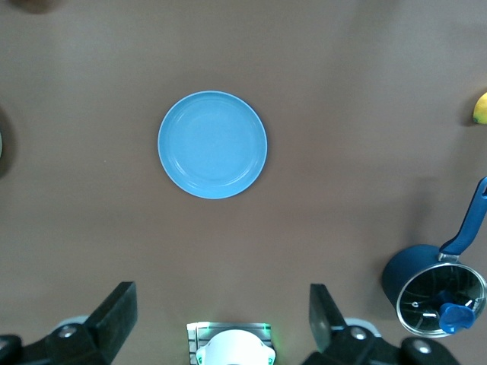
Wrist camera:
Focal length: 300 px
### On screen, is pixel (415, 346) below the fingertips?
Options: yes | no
yes

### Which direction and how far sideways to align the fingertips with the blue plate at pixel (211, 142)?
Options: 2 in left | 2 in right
2 in left

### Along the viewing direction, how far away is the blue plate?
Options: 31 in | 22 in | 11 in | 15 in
22 in

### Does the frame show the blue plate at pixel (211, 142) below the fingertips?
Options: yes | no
no

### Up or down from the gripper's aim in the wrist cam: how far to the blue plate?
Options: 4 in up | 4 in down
4 in up

